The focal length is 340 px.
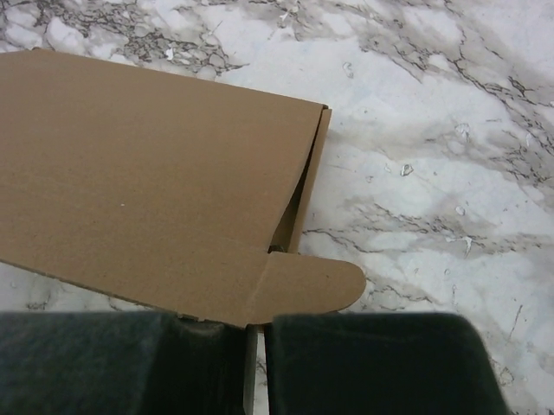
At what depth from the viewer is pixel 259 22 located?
0.24 m

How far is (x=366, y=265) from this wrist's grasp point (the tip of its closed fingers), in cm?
9.1

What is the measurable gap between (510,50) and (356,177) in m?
0.14

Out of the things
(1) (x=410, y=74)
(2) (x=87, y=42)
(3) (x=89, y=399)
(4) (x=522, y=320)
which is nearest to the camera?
(3) (x=89, y=399)

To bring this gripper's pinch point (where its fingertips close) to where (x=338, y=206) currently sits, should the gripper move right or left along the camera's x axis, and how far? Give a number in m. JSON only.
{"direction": "right", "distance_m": 0.045}

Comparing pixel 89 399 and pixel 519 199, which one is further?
pixel 519 199

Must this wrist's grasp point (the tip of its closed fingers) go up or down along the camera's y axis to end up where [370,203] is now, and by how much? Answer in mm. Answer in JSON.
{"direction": "up", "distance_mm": 22}

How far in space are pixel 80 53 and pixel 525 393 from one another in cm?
37.2

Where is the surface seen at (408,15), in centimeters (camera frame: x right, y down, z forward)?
(9.0, -13.4, 23.4)

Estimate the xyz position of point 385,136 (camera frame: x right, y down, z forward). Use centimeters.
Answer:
(7.0, -4.8, 22.4)

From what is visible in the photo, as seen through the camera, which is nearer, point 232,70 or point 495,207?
point 495,207

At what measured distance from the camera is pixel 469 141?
219mm

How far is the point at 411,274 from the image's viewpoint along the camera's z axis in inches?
8.29

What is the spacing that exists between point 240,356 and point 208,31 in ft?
0.79

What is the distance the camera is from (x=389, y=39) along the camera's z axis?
233 millimetres

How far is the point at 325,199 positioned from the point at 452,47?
0.14 m

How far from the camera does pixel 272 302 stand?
0.08 meters

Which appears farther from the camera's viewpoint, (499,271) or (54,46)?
(54,46)

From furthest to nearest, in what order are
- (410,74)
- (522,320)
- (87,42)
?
(87,42) > (410,74) > (522,320)

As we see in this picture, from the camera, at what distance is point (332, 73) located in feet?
0.76

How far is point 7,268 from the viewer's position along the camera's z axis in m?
0.23

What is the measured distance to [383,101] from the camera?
0.23 m

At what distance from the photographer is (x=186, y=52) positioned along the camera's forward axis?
0.799 feet

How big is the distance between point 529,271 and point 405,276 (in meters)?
0.07

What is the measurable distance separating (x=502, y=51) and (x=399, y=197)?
0.401ft

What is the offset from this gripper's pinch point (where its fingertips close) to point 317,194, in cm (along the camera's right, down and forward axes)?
(3.2, -2.7, 7.3)

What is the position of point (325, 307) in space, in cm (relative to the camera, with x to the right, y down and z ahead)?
(1.1, 2.4, 8.2)
